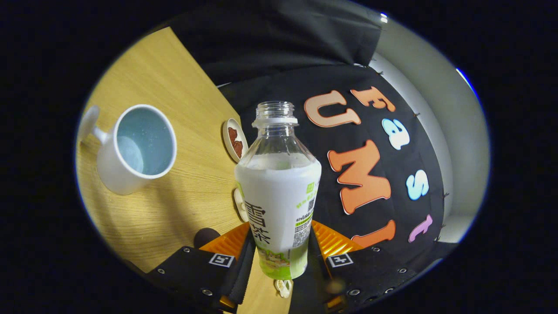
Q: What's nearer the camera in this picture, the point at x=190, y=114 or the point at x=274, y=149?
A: point at x=274, y=149
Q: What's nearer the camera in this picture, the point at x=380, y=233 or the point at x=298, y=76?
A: point at x=380, y=233
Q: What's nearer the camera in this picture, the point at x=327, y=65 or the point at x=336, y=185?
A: point at x=336, y=185
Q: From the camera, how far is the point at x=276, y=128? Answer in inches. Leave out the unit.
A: 3.5
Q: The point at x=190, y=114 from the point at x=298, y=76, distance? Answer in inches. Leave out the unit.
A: 35.3
